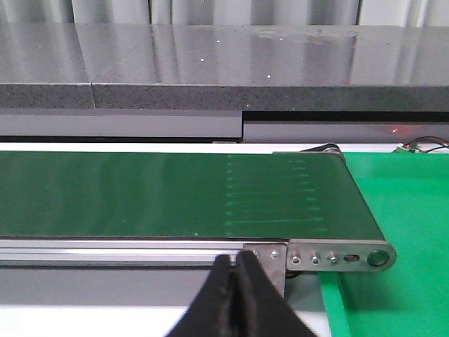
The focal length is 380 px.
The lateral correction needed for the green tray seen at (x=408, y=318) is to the right.
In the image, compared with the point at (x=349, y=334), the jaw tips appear higher.
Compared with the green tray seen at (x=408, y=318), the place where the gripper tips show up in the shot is higher.
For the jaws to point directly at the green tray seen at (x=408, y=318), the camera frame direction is down.
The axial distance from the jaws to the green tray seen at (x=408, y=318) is 14.7cm.
